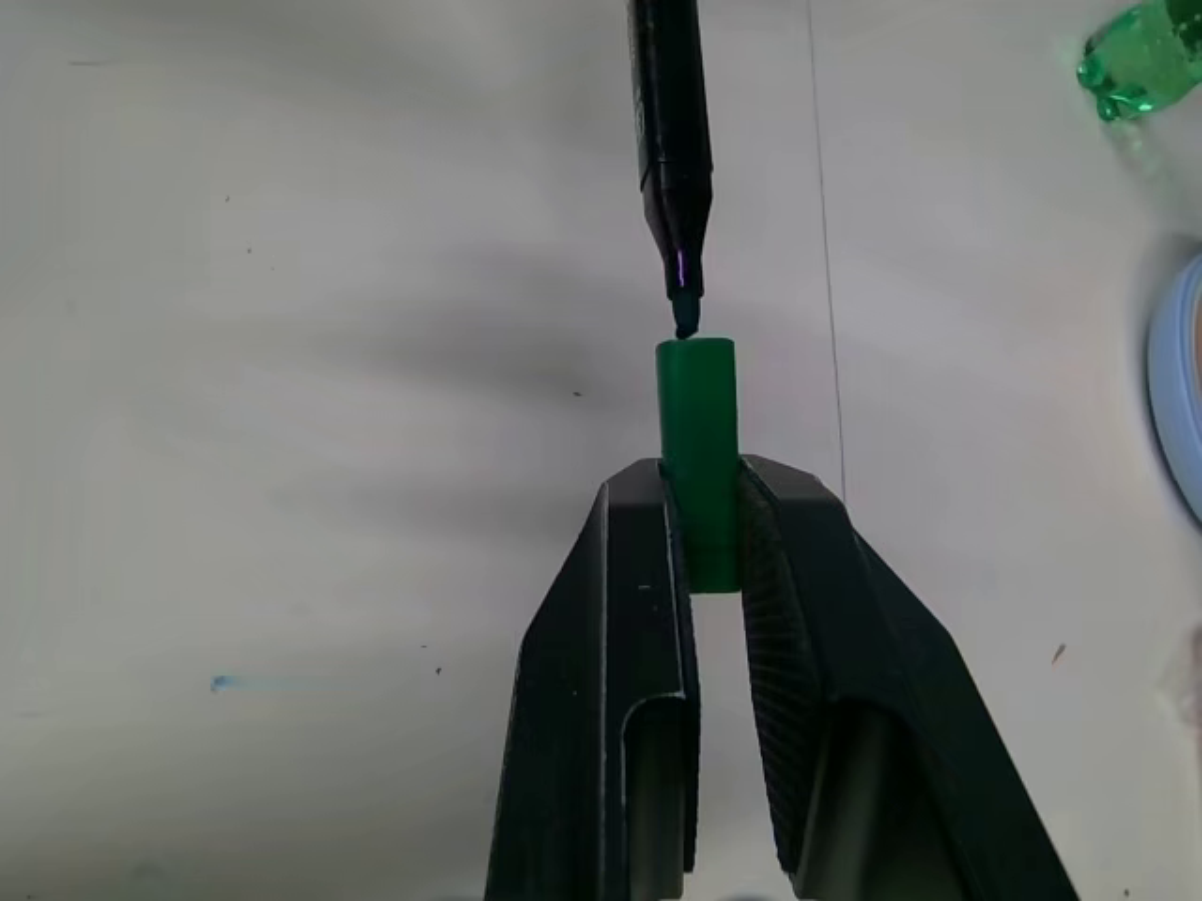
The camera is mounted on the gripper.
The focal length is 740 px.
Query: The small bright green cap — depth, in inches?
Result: about 3.8 inches
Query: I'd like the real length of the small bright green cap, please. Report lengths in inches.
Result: about 1.3 inches
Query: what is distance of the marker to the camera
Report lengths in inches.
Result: about 4.5 inches
